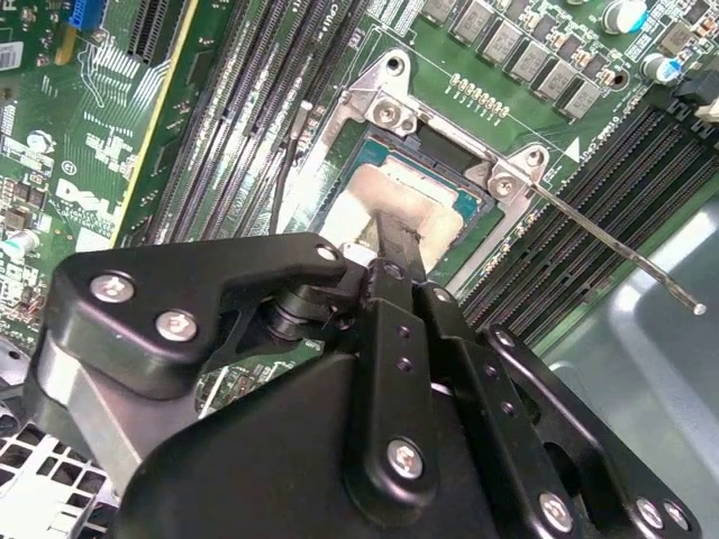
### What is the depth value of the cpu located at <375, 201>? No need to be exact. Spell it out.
Fifteen centimetres

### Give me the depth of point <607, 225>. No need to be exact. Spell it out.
Sixteen centimetres

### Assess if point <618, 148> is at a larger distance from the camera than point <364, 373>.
Yes

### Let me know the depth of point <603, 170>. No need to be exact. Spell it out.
Fifteen centimetres

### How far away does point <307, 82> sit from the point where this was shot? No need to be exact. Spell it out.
Fourteen centimetres

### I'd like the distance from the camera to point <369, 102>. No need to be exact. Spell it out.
Fourteen centimetres

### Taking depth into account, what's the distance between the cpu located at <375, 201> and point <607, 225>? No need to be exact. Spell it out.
Nine centimetres

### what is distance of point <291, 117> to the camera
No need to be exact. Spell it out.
Fifteen centimetres

